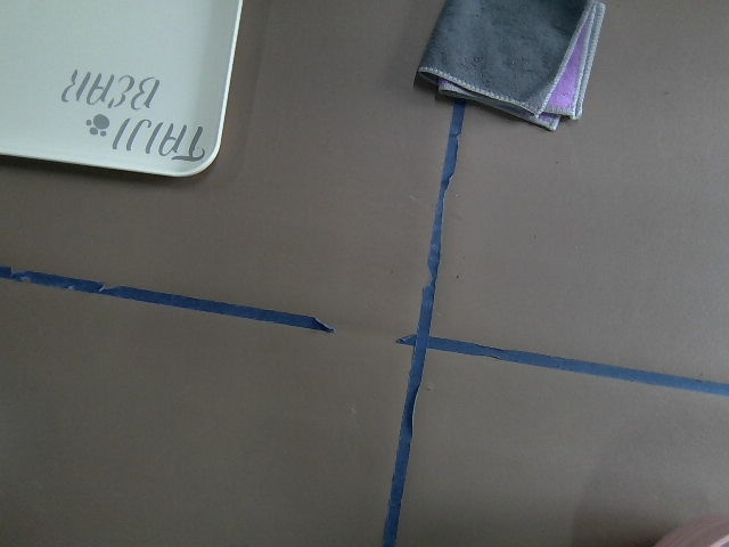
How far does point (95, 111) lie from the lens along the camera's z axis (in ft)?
1.48

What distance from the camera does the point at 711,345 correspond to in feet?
1.43

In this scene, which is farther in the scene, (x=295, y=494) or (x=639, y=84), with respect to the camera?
(x=639, y=84)

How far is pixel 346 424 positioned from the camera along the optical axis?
429mm

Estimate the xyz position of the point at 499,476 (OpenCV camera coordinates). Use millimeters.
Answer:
(108, 166, 425)

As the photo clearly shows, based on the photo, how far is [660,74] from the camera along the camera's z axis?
45.5cm

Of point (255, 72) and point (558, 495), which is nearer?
point (558, 495)

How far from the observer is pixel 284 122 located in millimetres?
452

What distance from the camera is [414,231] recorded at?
0.44 metres

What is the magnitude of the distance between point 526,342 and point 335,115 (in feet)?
0.82

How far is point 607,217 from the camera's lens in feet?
1.46

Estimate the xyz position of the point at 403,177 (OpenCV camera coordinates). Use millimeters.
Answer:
(32, -80, 448)

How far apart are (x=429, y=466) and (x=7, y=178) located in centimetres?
43.0

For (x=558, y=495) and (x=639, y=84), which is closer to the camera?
(x=558, y=495)

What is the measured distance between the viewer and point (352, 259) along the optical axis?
17.39 inches

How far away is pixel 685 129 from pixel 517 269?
0.624 feet

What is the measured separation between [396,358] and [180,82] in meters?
0.30

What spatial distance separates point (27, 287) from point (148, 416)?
14.9cm

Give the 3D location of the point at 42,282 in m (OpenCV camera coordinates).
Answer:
(-0.271, 0.009, 0.440)

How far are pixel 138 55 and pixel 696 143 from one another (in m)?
0.49

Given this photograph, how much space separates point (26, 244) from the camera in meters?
0.44
